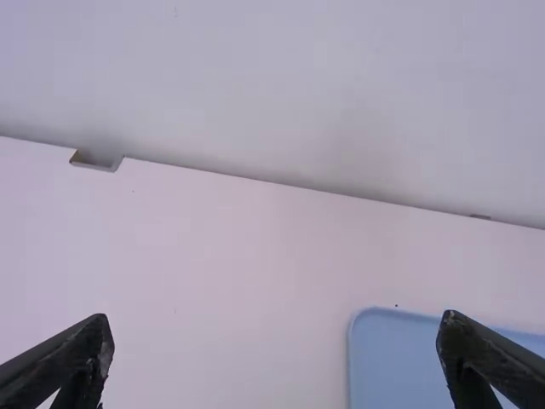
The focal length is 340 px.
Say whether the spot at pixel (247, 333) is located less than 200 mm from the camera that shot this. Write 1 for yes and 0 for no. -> 0
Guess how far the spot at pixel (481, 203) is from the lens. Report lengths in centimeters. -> The camera is 49.6 cm from the spot at pixel (481, 203).
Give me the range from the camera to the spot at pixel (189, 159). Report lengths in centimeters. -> 49.3 cm.
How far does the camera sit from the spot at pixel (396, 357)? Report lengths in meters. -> The spot at pixel (396, 357) sits about 0.347 m away.
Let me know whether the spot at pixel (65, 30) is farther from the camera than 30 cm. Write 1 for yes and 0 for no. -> 1
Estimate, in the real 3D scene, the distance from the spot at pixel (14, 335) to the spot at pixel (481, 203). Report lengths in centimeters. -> About 59.9 cm.
